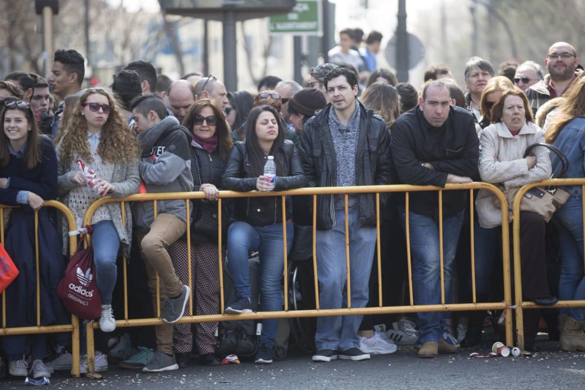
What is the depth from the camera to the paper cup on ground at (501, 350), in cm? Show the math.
Edge pixels: (491, 349), (510, 349)
Actual span across the view ≈ 14.9 cm
Apparent span = 510 − 491 = 19 px
Focal length ≈ 1940 px
Depth = focal length × actual span / apparent span = 1940 × 14.9 / 19 = 1521.4 cm
